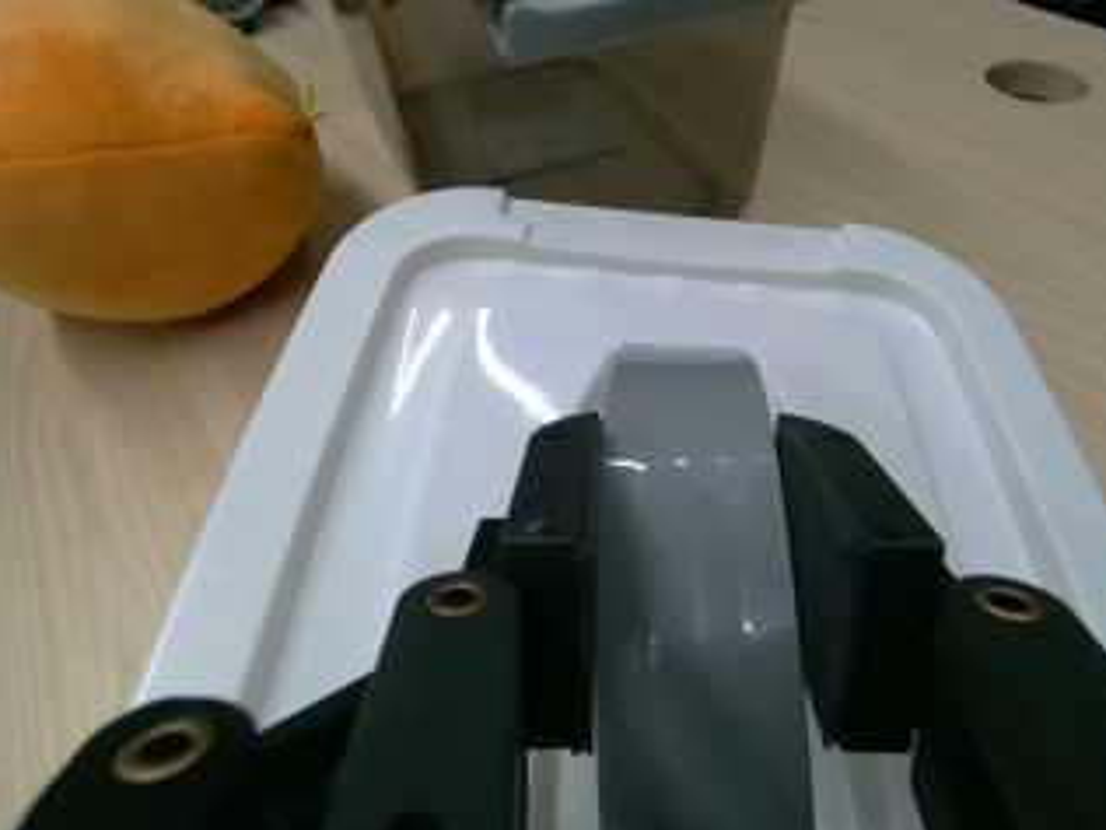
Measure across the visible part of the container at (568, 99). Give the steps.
Actual size ≈ 13.2 cm
Edge pixels: (393, 108), (768, 108)
Size in pixels = 768 − 393 = 375 px
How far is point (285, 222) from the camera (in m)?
0.255
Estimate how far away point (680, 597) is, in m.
0.084
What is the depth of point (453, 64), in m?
0.218
